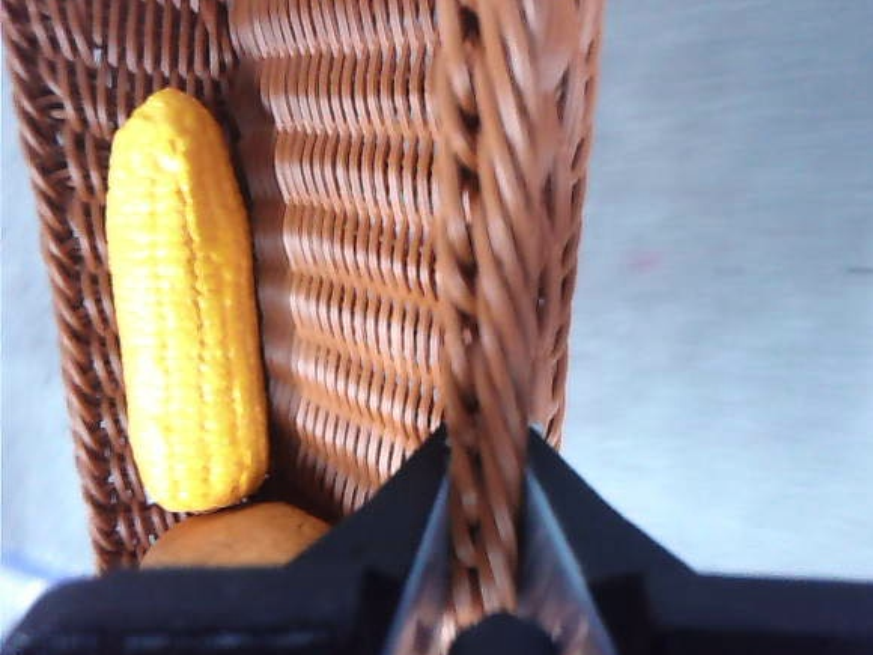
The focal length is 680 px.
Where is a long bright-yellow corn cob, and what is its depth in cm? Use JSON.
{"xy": [185, 297], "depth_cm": 21.1}
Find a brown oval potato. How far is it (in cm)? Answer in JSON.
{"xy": [238, 535], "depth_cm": 21.5}
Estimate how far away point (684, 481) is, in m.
0.326
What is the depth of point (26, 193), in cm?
48.9
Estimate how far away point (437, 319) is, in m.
0.182
